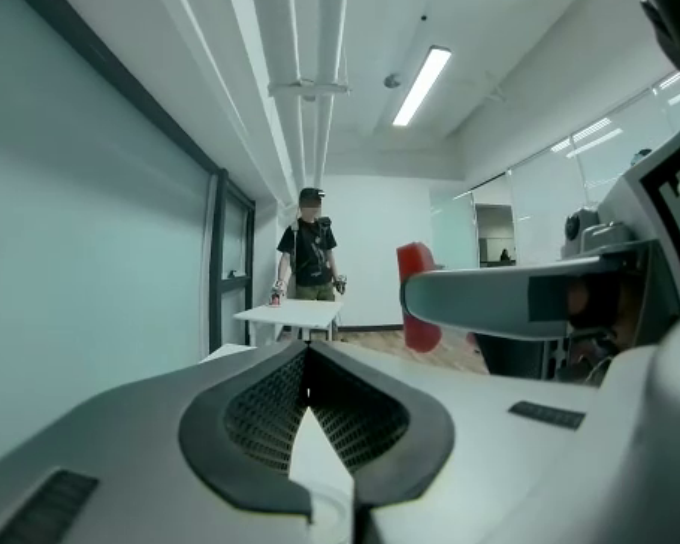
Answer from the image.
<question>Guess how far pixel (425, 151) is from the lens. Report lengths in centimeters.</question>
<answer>365.3 centimeters</answer>
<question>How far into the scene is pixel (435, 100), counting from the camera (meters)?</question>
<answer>2.614 meters</answer>
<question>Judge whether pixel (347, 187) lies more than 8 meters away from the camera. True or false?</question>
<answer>False</answer>
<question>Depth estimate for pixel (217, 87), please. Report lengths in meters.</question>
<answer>0.664 meters</answer>
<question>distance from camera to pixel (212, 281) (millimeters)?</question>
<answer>1444 millimeters</answer>
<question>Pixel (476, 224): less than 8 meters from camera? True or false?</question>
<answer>True</answer>
